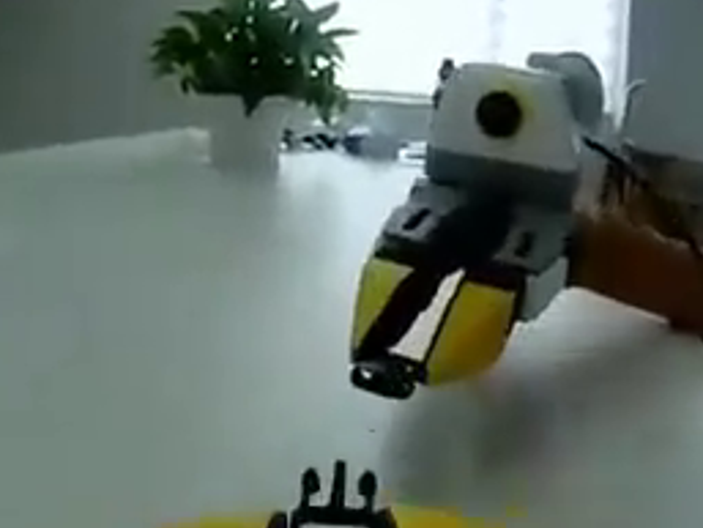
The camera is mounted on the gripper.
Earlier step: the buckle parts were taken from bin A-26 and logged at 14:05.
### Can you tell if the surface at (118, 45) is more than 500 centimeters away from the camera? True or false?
false

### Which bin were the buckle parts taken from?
Bin A-26

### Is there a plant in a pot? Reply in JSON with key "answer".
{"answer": "yes"}

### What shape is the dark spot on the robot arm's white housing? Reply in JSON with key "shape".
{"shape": "round"}

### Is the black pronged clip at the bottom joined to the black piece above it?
No, the two black pieces are apart.

